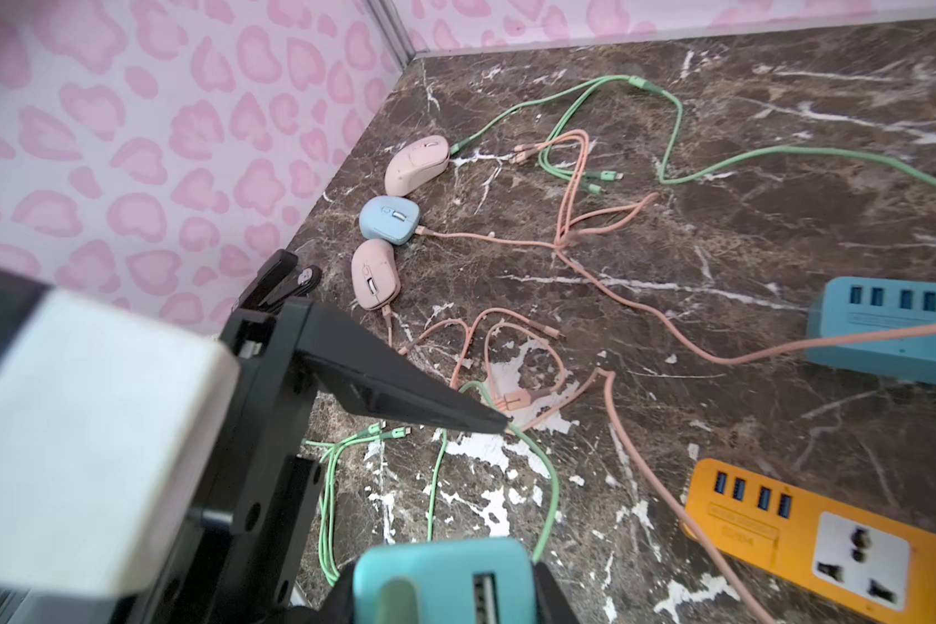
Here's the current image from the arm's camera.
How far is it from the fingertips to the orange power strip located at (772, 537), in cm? Roughly 23.9 cm
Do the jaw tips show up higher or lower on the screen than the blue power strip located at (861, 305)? Lower
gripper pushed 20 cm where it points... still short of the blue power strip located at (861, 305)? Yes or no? No
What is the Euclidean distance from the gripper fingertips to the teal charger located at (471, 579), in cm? Roughly 1.6 cm
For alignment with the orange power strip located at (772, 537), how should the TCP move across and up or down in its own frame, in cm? 19.5 cm to the right and 10.9 cm down
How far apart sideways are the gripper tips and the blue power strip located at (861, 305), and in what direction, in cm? 27.1 cm to the right
